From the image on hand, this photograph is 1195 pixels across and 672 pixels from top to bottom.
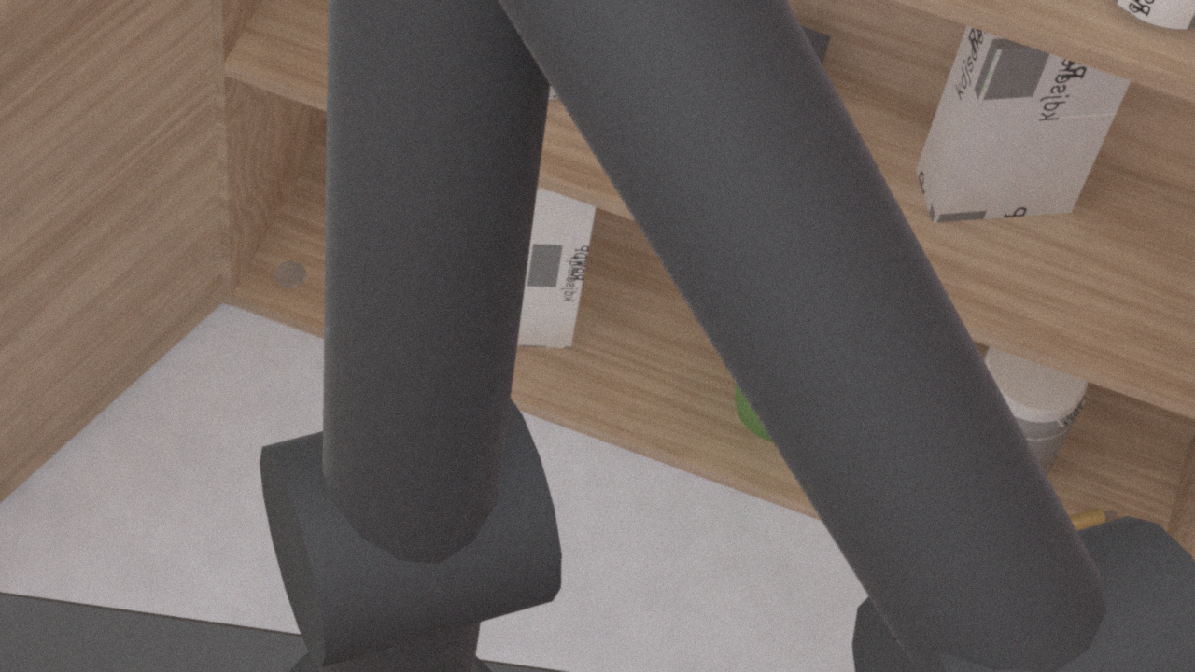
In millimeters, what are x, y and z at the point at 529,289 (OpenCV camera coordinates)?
(-47, -32, 1655)

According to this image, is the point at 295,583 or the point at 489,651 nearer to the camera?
the point at 295,583

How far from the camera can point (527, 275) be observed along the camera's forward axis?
1.641 metres

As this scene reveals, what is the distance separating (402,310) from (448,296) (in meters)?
0.011

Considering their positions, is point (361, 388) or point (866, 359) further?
point (361, 388)

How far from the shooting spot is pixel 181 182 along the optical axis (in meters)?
1.557

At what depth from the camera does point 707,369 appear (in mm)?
1721

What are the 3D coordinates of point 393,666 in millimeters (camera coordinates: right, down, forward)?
(-52, 85, 609)

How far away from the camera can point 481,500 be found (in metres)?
0.556

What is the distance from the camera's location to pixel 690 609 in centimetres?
162.3

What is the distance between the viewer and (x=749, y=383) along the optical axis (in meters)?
0.439

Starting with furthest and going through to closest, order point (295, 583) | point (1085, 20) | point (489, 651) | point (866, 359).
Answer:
point (489, 651), point (1085, 20), point (295, 583), point (866, 359)

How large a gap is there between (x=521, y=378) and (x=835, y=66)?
0.328 m

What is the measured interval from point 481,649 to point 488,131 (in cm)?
117.9

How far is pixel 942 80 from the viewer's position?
1.527 meters

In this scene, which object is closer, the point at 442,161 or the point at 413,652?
the point at 442,161

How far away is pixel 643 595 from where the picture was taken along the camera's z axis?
1625 mm

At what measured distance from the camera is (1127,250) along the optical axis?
1494 millimetres

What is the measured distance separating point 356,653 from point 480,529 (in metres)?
0.045

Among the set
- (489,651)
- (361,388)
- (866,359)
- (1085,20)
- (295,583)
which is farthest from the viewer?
(489,651)

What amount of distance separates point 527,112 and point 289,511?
6.39 inches

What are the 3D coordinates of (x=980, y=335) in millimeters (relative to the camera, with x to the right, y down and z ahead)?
(233, 0, 1450)

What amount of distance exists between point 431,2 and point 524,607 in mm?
224
